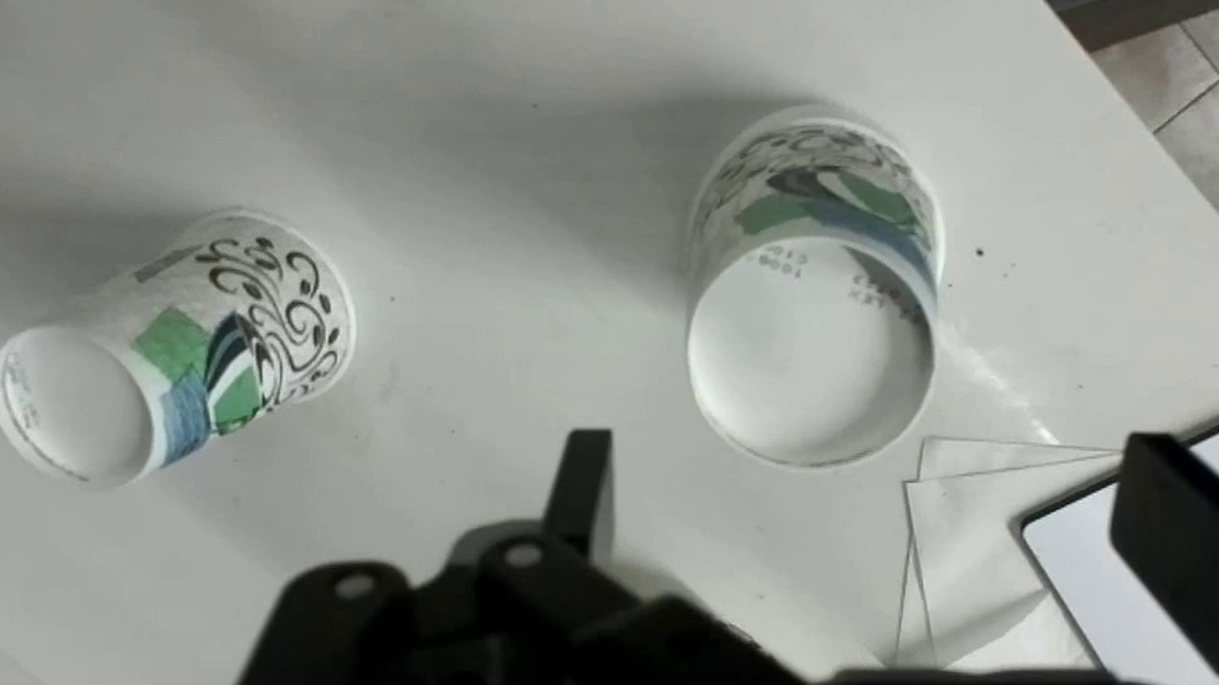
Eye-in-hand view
[request] How much is the width of the lone cup near (x=247, y=325), in meters? No need to be exact. Leave out the unit.
[reply] 0.07
[request] The lone cup near (x=247, y=325) — depth, in meters? No need to be exact. Leave out the unit.
[reply] 0.35
